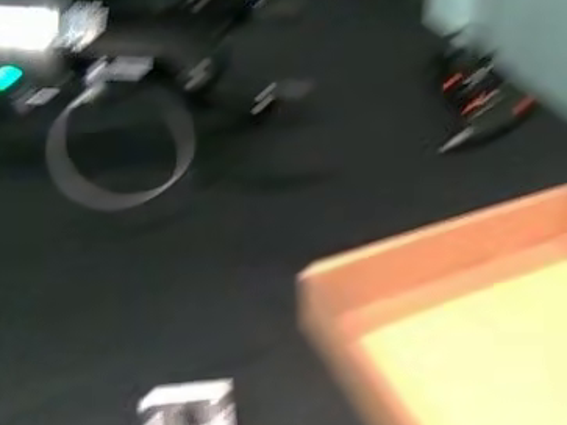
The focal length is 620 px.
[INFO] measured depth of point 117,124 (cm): 54.7
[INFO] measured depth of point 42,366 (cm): 34.1
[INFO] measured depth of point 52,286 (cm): 39.0
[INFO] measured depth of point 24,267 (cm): 40.4
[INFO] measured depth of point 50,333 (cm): 36.0
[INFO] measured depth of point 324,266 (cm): 34.1
